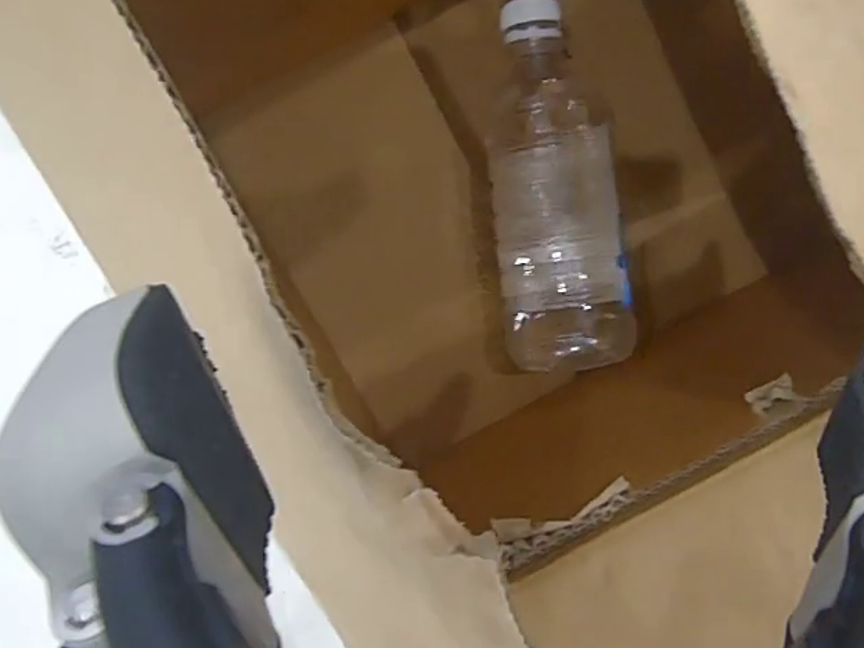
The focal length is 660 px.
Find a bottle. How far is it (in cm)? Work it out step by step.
Position in the image: (554, 194)
Endpoints: (491, 188), (614, 176)
Size in the image = √((614 − 491)² + (188 − 176)²) = 124 px
Physical size ≈ 6.2 cm
Distance = focal length × physical size / size in the image = 660 × 6.2 / 124 = 33.0 cm
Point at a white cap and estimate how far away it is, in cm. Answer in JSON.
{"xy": [535, 11], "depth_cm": 30.8}
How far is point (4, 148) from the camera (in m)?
0.34
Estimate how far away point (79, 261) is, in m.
0.36
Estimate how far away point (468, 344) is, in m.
0.37
